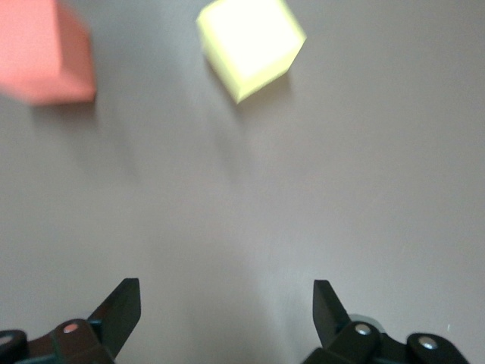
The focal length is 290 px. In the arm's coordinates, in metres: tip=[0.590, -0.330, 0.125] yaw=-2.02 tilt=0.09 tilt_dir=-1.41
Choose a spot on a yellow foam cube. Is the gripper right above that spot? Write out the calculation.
Yellow foam cube: at (251, 38)
Going straight down, the gripper lands at: (225, 242)
Gap right in the image ~ 0.024 m
Gap up in the image ~ 0.174 m
Image right, in the arm's axes = (cos(yaw), sin(yaw)) = (cos(-2.02), sin(-2.02)) = (-0.434, -0.901)
Image up, in the arm's axes = (-sin(yaw), cos(yaw)) = (0.901, -0.434)
Move = gap right * image right + gap up * image up = 0.024 * (-0.434, -0.901) + 0.174 * (0.901, -0.434) = (0.146, -0.097) m
New position = tip + move = (0.590, -0.330) + (0.146, -0.097) = (0.736, -0.427) m
Length of the move = sqrt(0.146**2 + (-0.097)**2) = 0.175 m
Lined up (within 0.02 m)? 0.175 >= 0.02, so no
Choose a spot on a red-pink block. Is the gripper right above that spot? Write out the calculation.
Red-pink block: at (46, 62)
Going straight down, the gripper lands at: (225, 242)
Gap right in the image ~ -0.130 m
Gap up in the image ~ 0.155 m
Image right, in the arm's axes = (cos(yaw), sin(yaw)) = (cos(-2.02), sin(-2.02)) = (-0.434, -0.901)
Image up, in the arm's axes = (-sin(yaw), cos(yaw)) = (0.901, -0.434)
Move = gap right * image right + gap up * image up = -0.130 * (-0.434, -0.901) + 0.155 * (0.901, -0.434) = (0.196, 0.050) m
New position = tip + move = (0.590, -0.330) + (0.196, 0.050) = (0.786, -0.280) m
Length of the move = sqrt(0.196**2 + 0.050**2) = 0.202 m
Lined up (within 0.02 m)? 0.202 >= 0.02, so no
